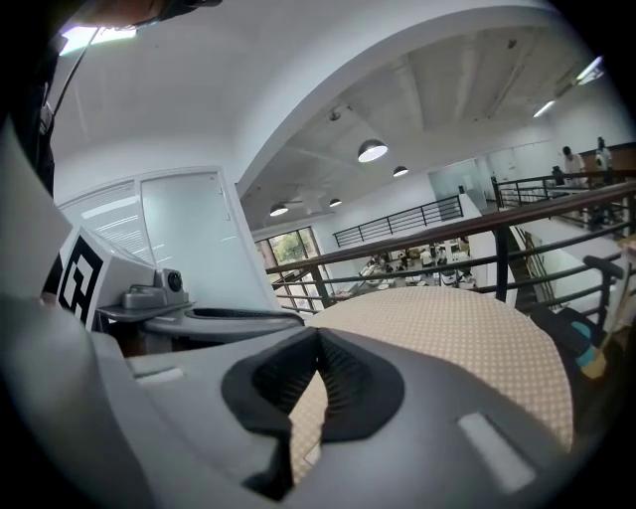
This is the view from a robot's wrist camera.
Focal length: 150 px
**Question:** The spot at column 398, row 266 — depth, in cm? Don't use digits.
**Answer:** eight hundred thirty-nine centimetres

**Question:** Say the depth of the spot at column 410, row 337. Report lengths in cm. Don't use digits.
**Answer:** forty-two centimetres

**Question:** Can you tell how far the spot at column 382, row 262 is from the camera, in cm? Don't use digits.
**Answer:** eight hundred fifty-one centimetres

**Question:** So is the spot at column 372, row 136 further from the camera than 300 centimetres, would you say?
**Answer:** yes

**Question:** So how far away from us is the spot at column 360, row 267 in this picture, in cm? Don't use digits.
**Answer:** nine hundred four centimetres

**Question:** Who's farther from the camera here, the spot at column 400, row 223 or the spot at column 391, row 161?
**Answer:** the spot at column 400, row 223

